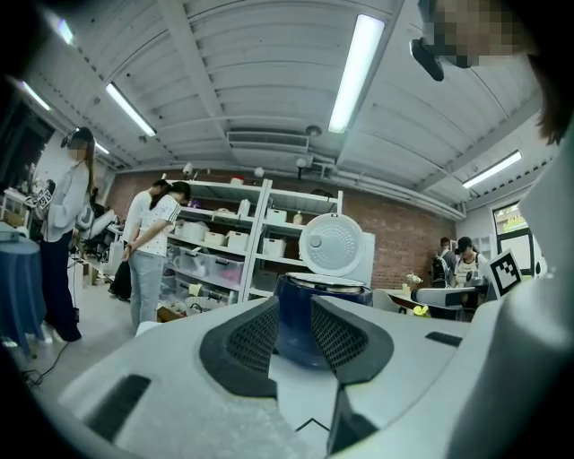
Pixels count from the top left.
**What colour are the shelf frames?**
White

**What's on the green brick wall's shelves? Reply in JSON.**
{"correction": "The brick wall is reddish-brown, not green, and the shelves stand in front of it.", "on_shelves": "bins, boxes and various other items"}

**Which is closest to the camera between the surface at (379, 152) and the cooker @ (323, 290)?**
the cooker @ (323, 290)

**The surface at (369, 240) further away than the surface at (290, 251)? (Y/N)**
N

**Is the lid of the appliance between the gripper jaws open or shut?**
Open

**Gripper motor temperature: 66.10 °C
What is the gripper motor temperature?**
66.10 °C

